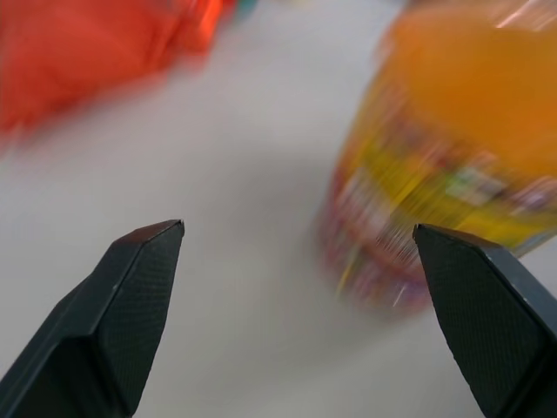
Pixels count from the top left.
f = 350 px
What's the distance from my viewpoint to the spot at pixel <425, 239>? Close to 10.0 centimetres.
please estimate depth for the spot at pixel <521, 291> I'd say 6.2 centimetres.
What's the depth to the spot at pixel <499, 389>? It's about 6.5 centimetres away.
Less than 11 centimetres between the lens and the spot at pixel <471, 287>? yep
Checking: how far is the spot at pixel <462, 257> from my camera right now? Somewhere near 7.8 centimetres.
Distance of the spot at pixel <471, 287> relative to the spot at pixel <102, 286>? It's about 7.5 centimetres.
